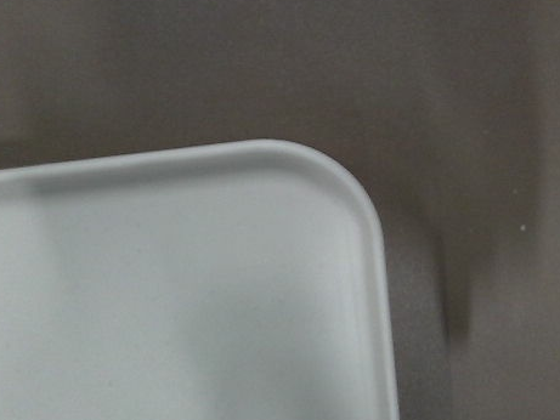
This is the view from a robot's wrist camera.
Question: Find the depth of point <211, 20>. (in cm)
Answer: Roughly 16.3 centimeters.

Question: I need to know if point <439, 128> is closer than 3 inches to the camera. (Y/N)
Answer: N.

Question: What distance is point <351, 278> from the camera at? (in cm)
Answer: Roughly 18.1 centimeters.

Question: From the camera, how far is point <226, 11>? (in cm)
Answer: Roughly 16.2 centimeters.

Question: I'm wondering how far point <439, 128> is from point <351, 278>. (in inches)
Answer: Roughly 2.2 inches.

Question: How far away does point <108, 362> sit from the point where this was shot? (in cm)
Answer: Roughly 19.3 centimeters.

